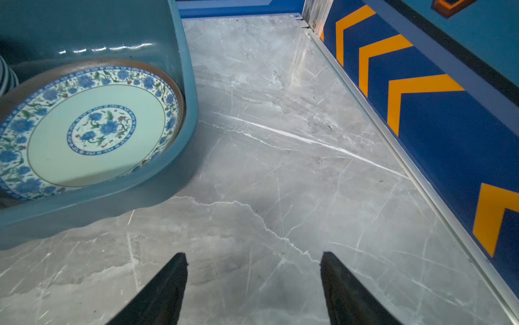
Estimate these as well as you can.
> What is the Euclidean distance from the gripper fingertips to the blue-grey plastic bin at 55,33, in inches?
12.7 inches.
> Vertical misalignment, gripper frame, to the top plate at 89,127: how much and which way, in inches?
1.4 inches up.
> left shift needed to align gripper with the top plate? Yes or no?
Yes.
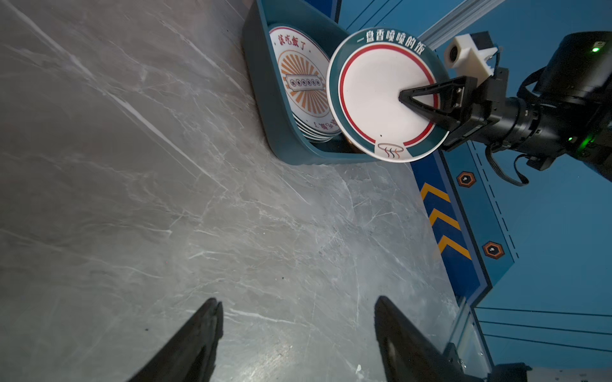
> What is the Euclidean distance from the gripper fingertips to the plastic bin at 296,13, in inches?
15.9 inches.
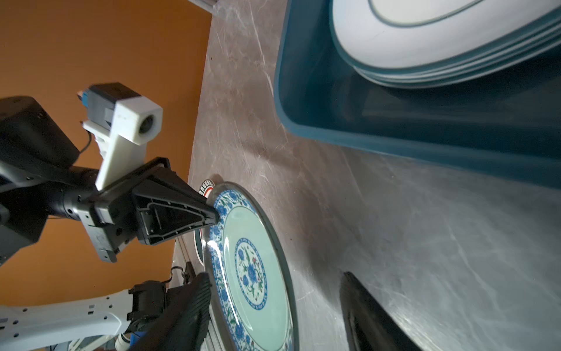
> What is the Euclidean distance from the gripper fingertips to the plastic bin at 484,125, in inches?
5.8 inches.
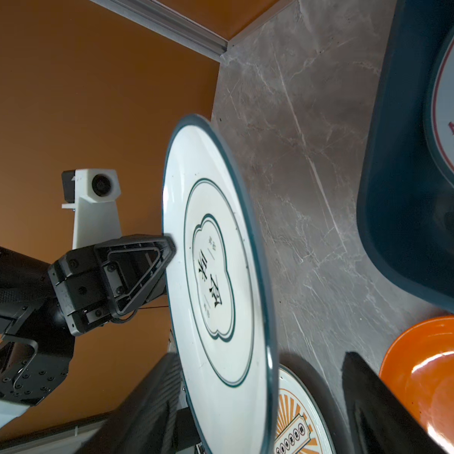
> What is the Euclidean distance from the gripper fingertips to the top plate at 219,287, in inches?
2.2 inches.
